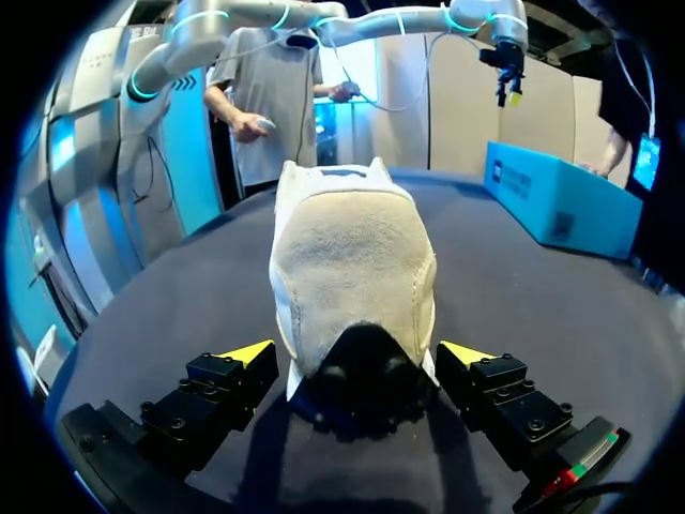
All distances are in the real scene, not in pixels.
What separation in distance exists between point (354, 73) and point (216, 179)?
1882mm

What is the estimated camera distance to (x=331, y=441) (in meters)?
0.097

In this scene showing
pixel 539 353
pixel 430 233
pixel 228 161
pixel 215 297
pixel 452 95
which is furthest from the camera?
pixel 228 161

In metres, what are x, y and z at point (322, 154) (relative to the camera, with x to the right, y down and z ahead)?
(-0.355, -1.103, 2.084)

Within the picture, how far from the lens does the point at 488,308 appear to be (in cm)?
17.8

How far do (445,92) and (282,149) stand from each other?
4.682ft

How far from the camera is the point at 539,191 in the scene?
0.264 metres

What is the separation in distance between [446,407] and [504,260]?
207 mm

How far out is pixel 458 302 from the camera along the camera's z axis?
18.9 centimetres

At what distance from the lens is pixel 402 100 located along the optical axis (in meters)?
1.423

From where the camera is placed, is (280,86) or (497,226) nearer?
(497,226)

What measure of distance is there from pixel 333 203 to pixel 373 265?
0.87 inches

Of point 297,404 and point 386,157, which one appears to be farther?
point 386,157

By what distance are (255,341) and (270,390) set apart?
0.048 meters

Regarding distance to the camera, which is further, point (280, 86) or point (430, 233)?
point (280, 86)

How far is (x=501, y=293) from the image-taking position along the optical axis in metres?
0.192

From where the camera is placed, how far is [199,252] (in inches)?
11.74

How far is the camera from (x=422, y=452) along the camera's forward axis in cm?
8.8

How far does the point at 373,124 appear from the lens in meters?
1.708

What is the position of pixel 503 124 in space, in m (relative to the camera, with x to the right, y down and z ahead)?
(1.235, -1.173, 1.338)

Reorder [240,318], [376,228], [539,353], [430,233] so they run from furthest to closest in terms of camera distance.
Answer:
[430,233]
[240,318]
[539,353]
[376,228]

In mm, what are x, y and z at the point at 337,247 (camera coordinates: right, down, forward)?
(-6, -5, 68)

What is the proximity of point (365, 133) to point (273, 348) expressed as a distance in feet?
6.818
